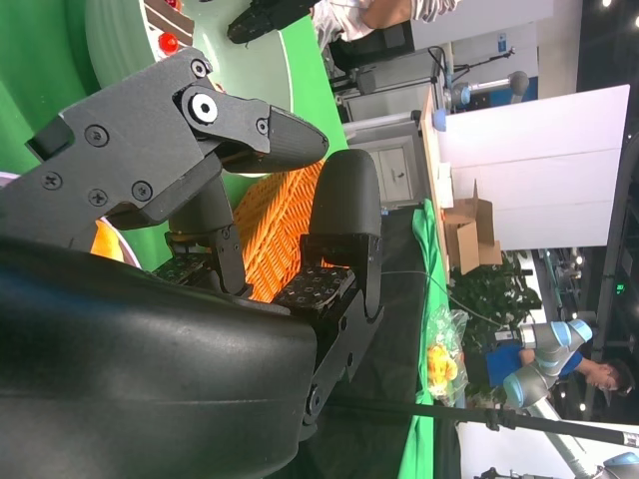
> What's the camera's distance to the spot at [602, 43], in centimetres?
That's 405.4cm.
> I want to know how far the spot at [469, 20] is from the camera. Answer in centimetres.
Its depth is about 342.7cm.
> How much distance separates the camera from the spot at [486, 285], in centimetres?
Estimated at 482.7cm.
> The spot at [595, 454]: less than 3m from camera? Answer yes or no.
yes
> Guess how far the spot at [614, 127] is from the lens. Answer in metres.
The camera is 2.377m from the spot at [614, 127].
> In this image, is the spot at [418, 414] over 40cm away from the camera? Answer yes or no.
yes
